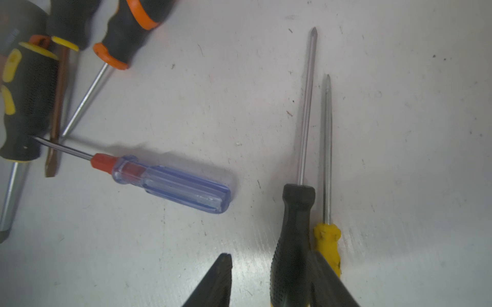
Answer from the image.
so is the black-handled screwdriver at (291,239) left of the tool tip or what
no
